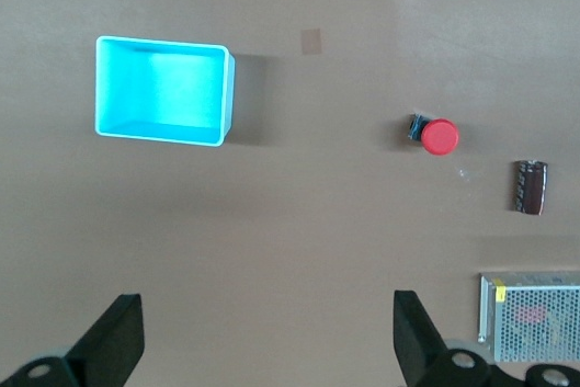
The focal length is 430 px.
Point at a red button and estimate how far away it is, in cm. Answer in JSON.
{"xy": [441, 134], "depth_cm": 44.2}
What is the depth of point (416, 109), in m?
0.516
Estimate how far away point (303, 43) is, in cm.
51.0
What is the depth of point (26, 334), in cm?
59.1
